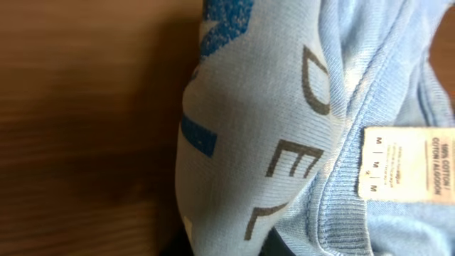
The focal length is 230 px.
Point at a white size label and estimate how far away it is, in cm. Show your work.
Position in the image: (402, 165)
Endpoints: (406, 202), (407, 127)
Apparent span = √((407 - 406)² + (202 - 127)²) = 75 px
Physical span ≈ 5.0 cm
Depth = focal length × physical span / apparent span = 230 × 5.0 / 75 = 15.3 cm
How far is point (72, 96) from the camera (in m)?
0.108
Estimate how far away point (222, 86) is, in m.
0.066
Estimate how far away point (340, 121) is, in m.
0.145
